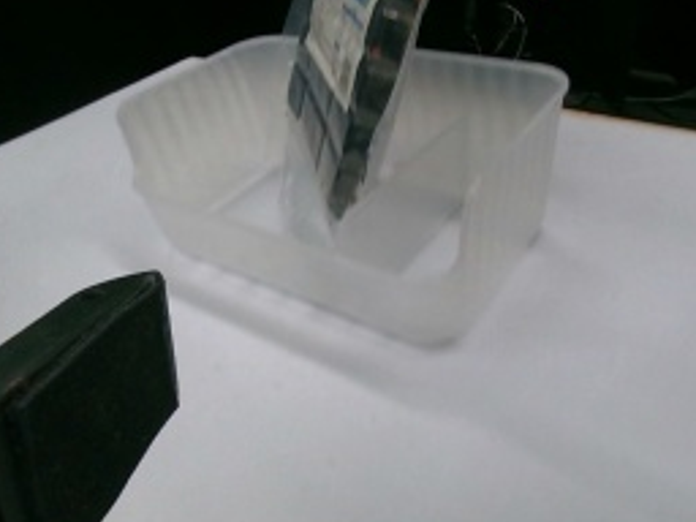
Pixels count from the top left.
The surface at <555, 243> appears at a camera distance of 0.334 meters.
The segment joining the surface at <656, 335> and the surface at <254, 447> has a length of 0.193 meters.
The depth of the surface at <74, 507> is 0.069 meters.
